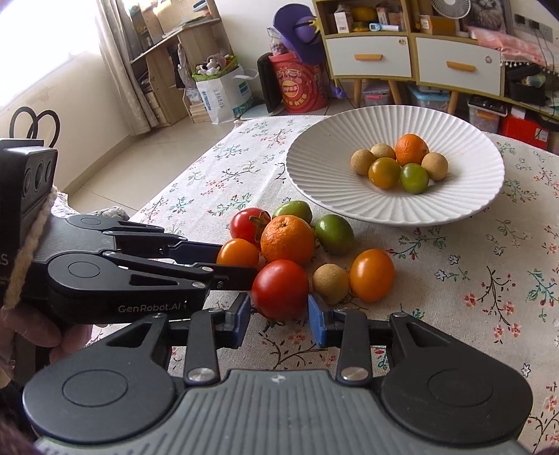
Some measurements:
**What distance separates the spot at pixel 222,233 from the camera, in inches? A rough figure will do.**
10 inches.

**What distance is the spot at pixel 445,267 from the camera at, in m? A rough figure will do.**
0.16 metres.

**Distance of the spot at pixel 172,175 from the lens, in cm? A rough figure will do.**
119 centimetres.

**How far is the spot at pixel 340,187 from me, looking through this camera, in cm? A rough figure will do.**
21 centimetres.

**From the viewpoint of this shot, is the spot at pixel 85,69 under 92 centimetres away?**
Nope.

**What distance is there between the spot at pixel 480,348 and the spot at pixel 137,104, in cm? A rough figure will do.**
229 centimetres.

